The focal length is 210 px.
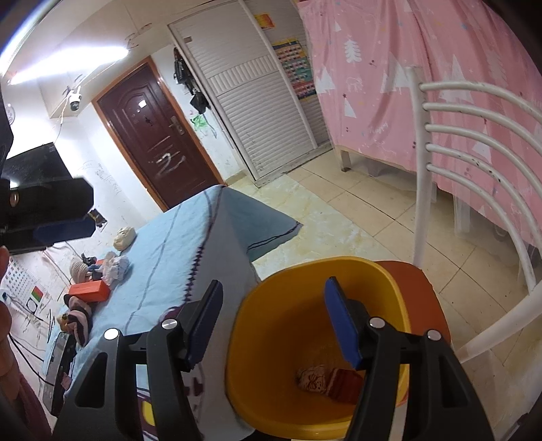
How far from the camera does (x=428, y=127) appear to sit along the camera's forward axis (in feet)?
0.772

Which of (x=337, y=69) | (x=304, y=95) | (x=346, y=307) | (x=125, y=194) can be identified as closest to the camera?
(x=346, y=307)

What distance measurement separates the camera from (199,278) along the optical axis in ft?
0.655

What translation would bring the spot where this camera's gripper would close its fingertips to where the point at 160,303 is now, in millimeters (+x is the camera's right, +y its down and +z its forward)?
(-112, 36, 48)

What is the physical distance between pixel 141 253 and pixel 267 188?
1.844m

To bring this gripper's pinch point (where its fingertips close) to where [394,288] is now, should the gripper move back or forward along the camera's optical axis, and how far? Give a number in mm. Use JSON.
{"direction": "forward", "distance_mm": 70}

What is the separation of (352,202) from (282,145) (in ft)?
3.404

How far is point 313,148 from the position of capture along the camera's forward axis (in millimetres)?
2126

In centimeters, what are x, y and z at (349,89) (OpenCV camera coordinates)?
(50.0, -91.4, 104.4)

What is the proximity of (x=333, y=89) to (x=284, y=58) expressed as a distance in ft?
2.924

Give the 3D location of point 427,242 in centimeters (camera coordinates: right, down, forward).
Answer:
(81.0, 5.5, 86.2)

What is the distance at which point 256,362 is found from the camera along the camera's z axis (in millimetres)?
260

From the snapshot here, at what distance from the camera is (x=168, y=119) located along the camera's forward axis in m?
2.007

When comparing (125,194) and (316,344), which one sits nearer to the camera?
(316,344)

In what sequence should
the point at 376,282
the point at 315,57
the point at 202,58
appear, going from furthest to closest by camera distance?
1. the point at 202,58
2. the point at 315,57
3. the point at 376,282

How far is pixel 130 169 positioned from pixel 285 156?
6.232 feet

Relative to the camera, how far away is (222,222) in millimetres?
308

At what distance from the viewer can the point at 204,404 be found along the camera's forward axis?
122mm

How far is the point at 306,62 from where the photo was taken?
1637 mm

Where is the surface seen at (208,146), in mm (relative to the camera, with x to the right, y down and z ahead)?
(-775, -1039, 2314)

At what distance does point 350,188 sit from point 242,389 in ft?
5.007

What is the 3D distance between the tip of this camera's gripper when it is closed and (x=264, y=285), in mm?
176

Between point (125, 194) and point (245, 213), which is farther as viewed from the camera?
point (125, 194)

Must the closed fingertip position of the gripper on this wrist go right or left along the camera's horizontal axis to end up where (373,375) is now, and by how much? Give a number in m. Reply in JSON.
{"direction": "right", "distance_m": 0.031}

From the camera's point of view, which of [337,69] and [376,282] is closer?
[376,282]

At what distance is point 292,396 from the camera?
11.19 inches

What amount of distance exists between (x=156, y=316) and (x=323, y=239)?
1150 millimetres
